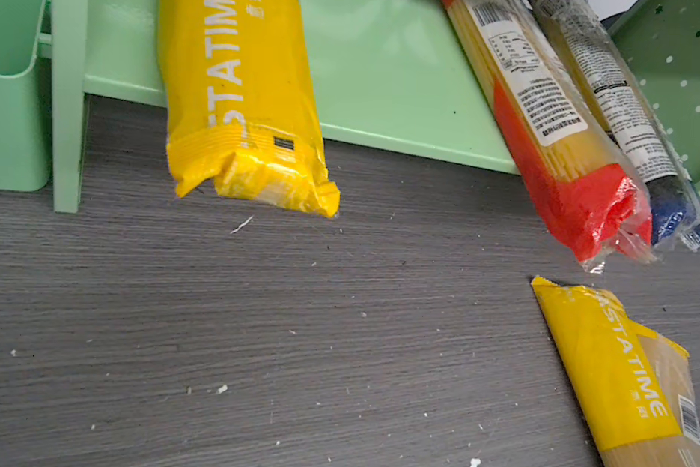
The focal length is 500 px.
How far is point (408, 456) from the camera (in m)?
0.35
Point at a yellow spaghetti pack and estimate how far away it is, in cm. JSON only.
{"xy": [247, 139], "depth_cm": 21.5}
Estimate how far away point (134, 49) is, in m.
0.25
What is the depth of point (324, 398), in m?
0.34
